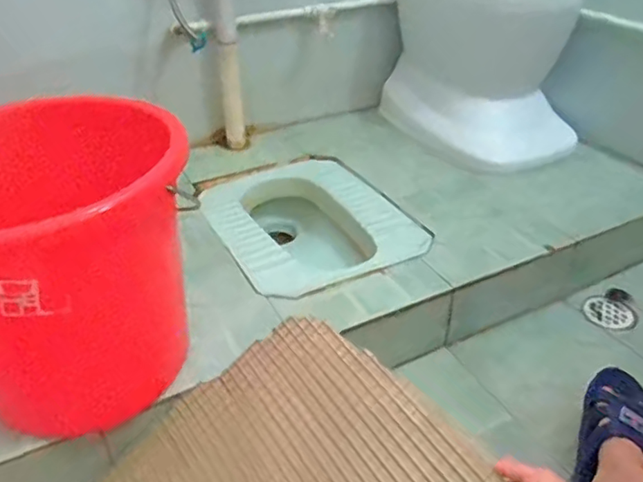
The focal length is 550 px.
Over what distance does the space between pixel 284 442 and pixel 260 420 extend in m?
0.046

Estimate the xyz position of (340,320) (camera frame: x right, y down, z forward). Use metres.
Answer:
(0.032, 0.132, 0.920)

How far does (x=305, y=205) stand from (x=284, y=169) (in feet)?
0.384

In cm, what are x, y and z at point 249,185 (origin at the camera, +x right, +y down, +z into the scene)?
(-17.1, -13.1, 130.2)

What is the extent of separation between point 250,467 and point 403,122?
0.996 m

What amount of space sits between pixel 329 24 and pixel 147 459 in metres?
1.002

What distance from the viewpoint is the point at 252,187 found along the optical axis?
1.314 m

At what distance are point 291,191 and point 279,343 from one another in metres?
0.585

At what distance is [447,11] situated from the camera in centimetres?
135.2

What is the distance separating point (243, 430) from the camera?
2.363 feet

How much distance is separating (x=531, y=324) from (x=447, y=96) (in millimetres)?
687

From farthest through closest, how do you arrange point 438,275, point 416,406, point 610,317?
point 610,317 → point 438,275 → point 416,406

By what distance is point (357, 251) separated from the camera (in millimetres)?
1200

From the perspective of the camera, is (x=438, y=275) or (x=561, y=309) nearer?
(x=438, y=275)

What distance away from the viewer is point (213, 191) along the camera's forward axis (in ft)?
4.174

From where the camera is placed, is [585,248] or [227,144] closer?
[585,248]

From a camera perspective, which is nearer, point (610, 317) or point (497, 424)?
point (497, 424)

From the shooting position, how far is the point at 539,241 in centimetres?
103.9

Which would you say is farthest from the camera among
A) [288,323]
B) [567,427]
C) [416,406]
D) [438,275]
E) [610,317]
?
[610,317]

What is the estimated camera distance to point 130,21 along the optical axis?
1.130 meters

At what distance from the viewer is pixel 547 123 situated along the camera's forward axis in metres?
1.337

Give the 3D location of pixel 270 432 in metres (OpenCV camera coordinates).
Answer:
(-0.064, 0.241, 0.701)

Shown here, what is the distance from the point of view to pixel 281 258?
1.060 meters
